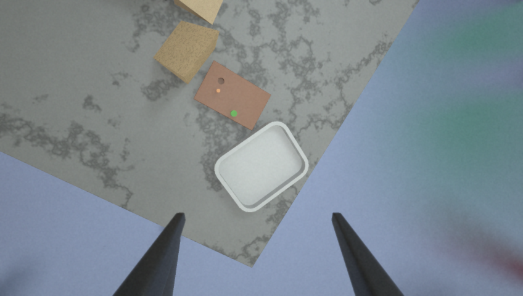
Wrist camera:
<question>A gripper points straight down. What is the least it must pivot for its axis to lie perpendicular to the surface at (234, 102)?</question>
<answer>0°</answer>
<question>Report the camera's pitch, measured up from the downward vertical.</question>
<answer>16°</answer>
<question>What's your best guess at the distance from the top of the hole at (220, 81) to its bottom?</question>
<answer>8 millimetres</answer>
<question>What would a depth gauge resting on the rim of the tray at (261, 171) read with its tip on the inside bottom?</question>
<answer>16 millimetres</answer>
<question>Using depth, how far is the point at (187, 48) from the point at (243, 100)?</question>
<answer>120 millimetres</answer>
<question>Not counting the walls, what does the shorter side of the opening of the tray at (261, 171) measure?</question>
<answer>102 millimetres</answer>
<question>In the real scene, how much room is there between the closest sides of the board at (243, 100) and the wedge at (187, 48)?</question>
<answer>10 millimetres</answer>
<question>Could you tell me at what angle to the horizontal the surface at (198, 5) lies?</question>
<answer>27°</answer>
